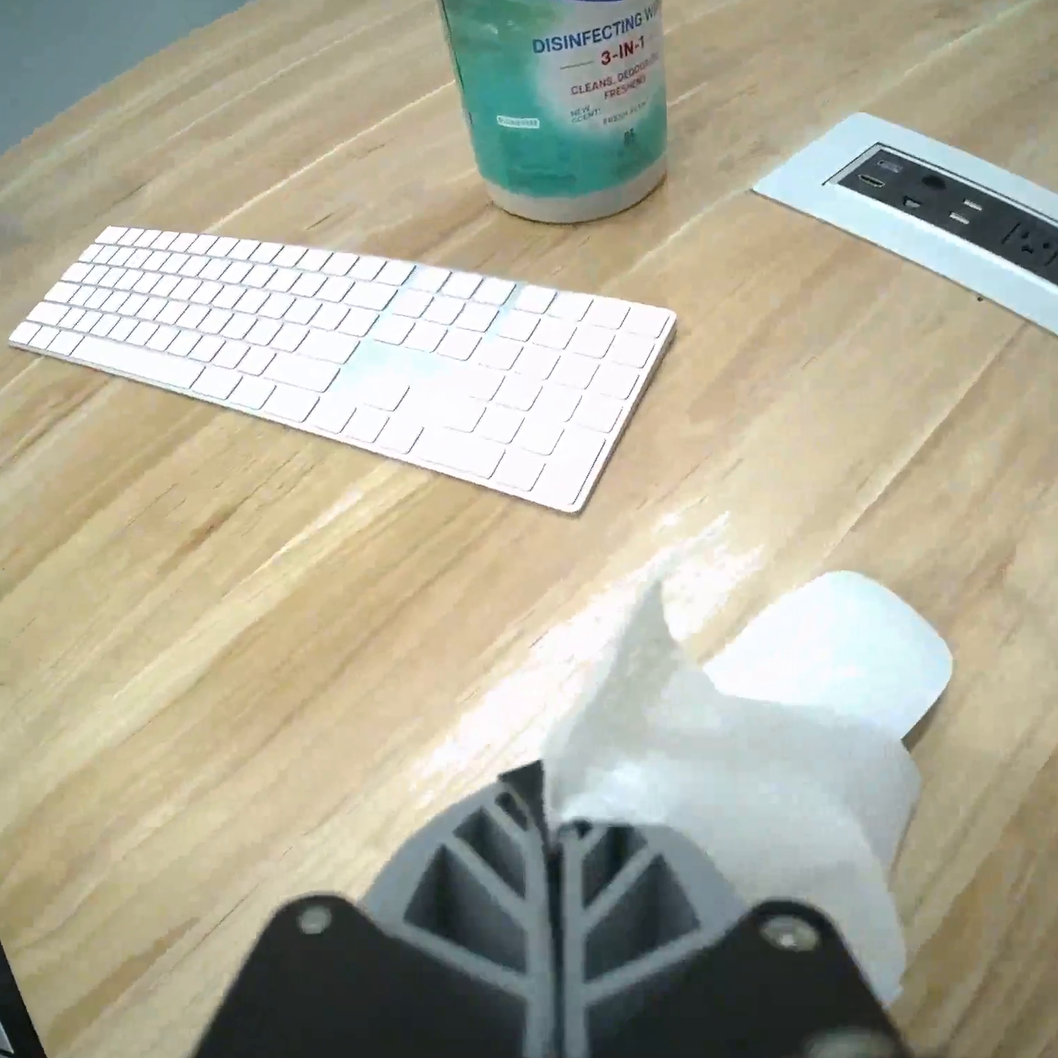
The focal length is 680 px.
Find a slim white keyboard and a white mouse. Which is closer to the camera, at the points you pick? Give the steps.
Slim white keyboard: pixel (504, 386), depth ~ 29.8 cm
White mouse: pixel (839, 645), depth ~ 21.2 cm
Comparison: 21.2 < 29.8
Closer to the camera: white mouse
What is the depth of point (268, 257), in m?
0.371
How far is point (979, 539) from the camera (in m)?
0.240
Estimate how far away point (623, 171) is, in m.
0.335
